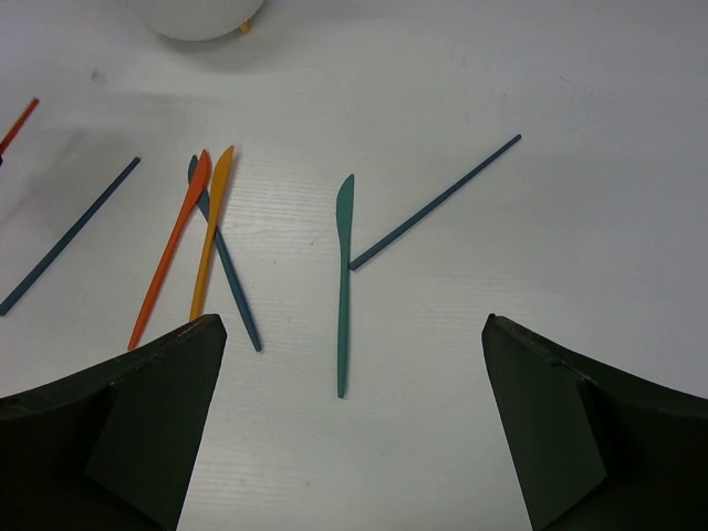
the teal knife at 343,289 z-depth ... 366 mm.
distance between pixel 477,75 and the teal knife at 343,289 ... 226 mm.
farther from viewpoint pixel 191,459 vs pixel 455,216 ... Pixel 455,216.
